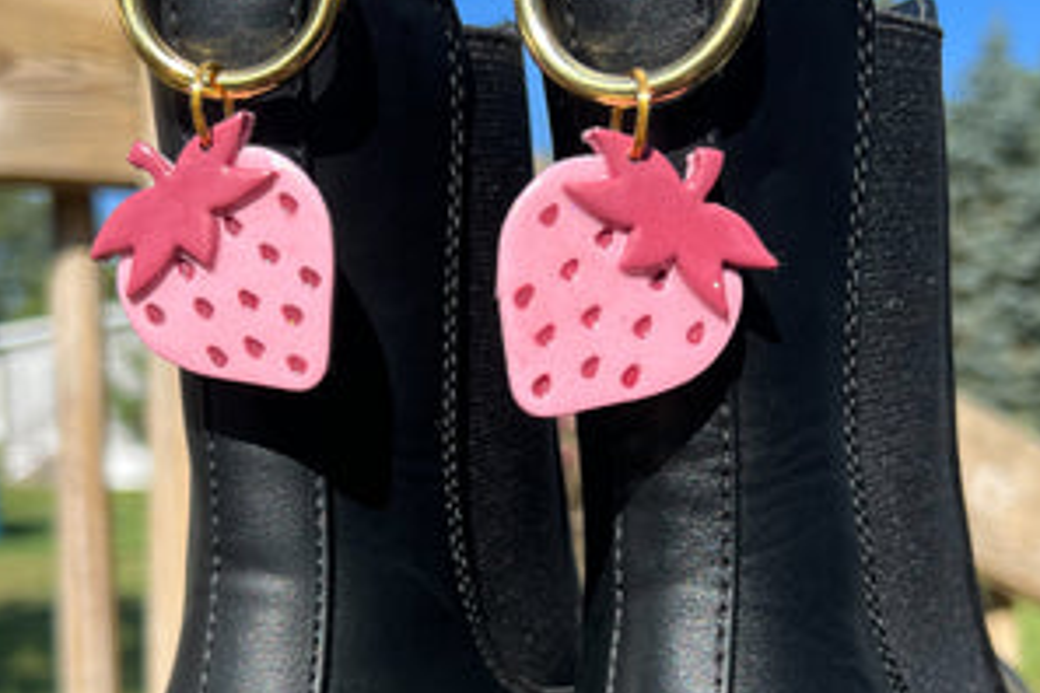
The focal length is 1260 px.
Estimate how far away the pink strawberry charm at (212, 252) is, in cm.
17.9
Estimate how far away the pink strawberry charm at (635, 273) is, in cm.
17.3
